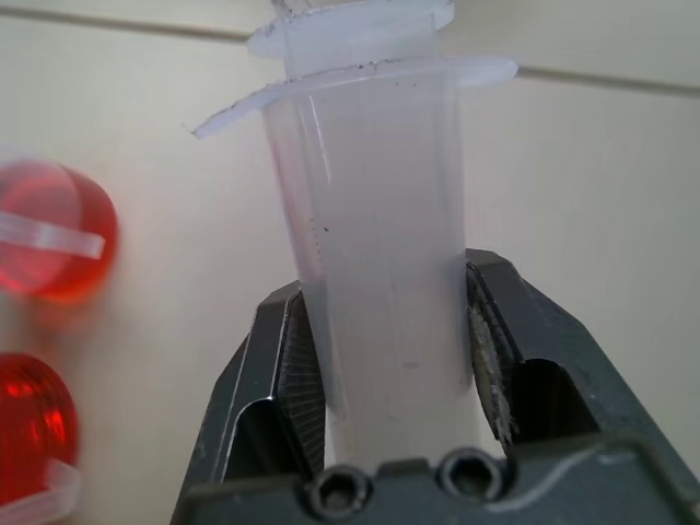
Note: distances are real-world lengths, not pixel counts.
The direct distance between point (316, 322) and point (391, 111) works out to 1.5 in.
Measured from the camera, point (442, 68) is 2.7 in away.
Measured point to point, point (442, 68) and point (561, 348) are 1.8 in apart.
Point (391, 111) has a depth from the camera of 2.7 in.
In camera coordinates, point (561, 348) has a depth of 2.4 in.
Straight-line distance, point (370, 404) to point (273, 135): 2.0 in.
